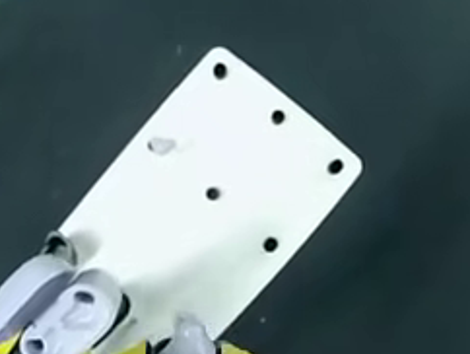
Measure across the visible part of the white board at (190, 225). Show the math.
Real span: about 16.0 cm
Edge pixels: (115, 160), (264, 289)
Span in the image = sqrt((264 - 115)^2 + (289 - 160)^2) = 197 px
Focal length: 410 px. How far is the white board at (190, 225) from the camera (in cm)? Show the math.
Depth = focal length * real span / span in the image = 410 * 16.0 / 197 = 33.3 cm
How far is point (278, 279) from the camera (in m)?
0.32
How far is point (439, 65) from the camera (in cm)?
31.0
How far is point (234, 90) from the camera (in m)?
0.33
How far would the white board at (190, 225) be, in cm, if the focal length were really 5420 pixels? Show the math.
Depth = focal length * real span / span in the image = 5420 * 16.0 / 197 = 440.2 cm
